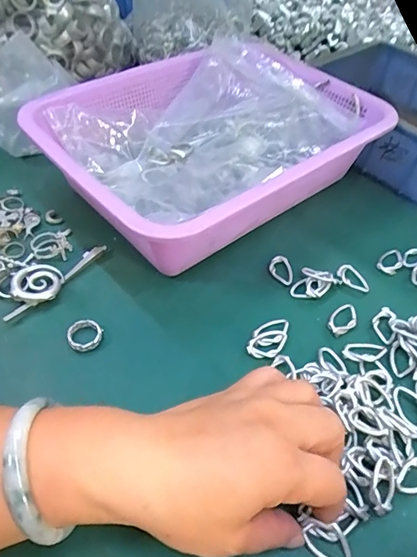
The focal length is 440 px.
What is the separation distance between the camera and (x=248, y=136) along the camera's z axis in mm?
427

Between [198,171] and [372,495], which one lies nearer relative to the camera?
[372,495]

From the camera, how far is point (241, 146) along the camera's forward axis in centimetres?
41.7

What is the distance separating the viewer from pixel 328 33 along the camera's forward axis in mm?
653

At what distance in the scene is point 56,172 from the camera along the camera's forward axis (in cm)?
46.7

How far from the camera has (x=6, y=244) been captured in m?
0.379

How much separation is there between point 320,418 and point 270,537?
6.3 centimetres

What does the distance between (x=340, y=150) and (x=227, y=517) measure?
29.3 cm

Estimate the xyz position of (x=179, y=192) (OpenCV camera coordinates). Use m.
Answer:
(-0.026, -0.077, 0.396)

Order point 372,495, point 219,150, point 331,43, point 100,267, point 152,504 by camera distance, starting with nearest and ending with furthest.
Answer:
1. point 152,504
2. point 372,495
3. point 100,267
4. point 219,150
5. point 331,43

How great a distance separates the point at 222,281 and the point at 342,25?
1.650ft

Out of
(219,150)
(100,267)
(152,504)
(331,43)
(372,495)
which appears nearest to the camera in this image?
(152,504)

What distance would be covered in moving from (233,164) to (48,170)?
20.4 cm

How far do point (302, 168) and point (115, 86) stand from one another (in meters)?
0.214

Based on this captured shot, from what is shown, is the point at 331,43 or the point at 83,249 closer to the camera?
the point at 83,249

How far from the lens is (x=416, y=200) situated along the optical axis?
454 millimetres

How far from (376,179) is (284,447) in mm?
369

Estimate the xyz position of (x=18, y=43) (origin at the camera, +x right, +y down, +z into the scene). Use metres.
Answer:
(-0.187, -0.231, 0.433)

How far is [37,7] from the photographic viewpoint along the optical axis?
0.450m

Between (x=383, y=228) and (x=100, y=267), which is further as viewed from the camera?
(x=383, y=228)

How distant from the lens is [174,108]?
17.92 inches

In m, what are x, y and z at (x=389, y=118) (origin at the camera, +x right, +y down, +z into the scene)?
(0.168, -0.148, 0.408)

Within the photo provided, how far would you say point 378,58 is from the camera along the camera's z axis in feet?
1.861
